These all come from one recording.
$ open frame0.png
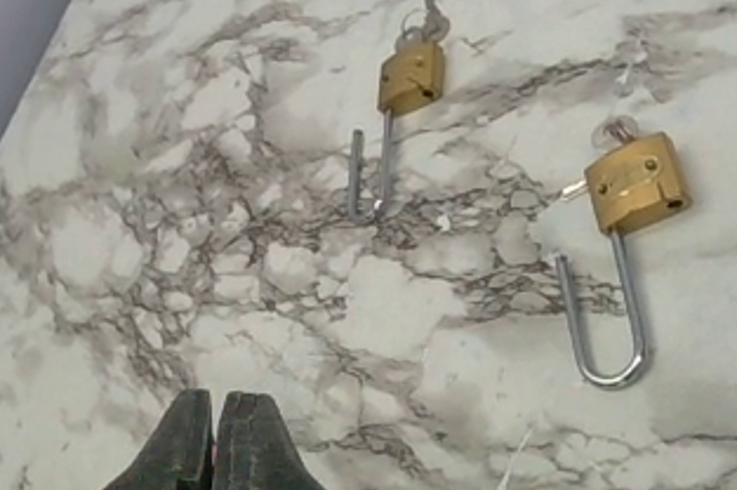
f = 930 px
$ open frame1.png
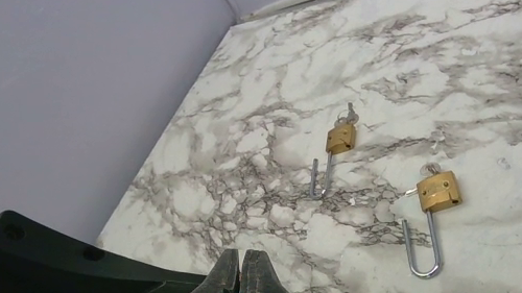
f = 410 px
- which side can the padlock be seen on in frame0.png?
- right
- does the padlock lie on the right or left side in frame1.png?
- right
